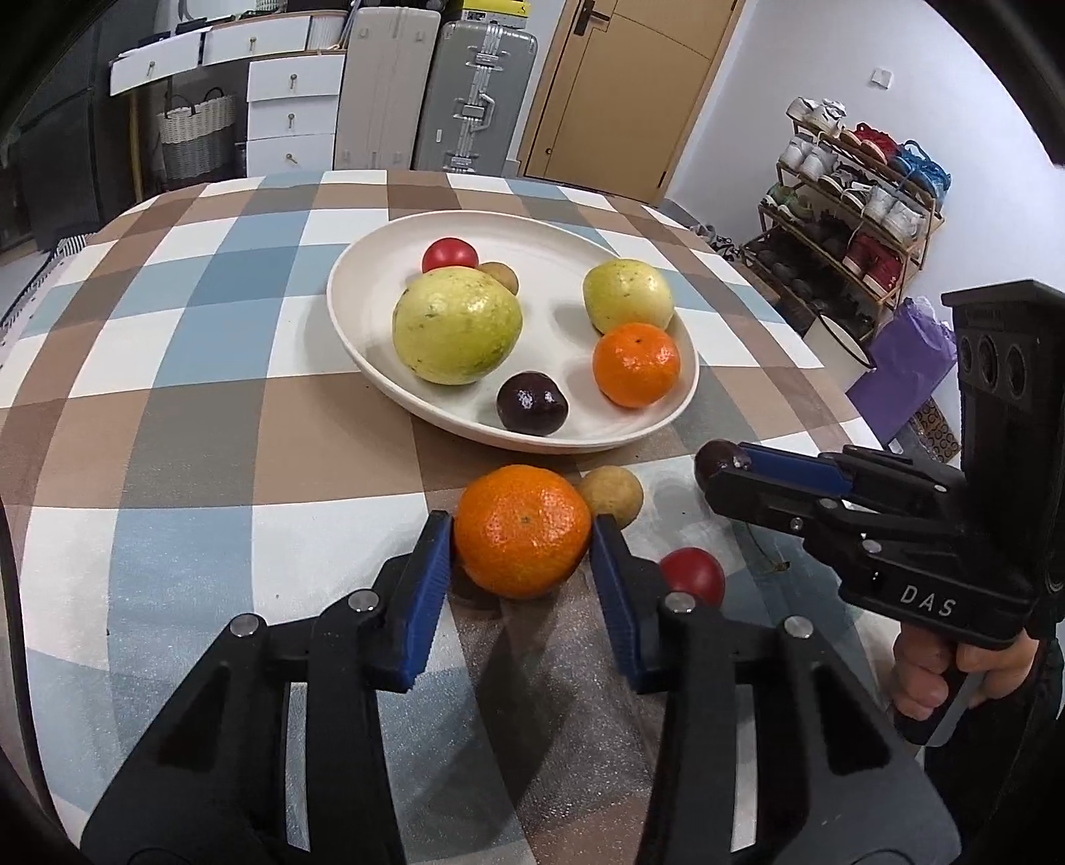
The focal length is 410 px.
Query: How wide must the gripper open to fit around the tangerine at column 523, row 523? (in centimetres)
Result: approximately 3.9 centimetres
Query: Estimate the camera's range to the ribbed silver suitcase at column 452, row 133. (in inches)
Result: approximately 51.7 inches
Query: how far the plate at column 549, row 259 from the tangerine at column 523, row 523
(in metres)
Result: approximately 0.211 metres
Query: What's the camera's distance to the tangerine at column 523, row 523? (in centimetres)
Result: approximately 11.0 centimetres
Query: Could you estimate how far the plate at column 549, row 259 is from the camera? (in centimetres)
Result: approximately 26.9 centimetres
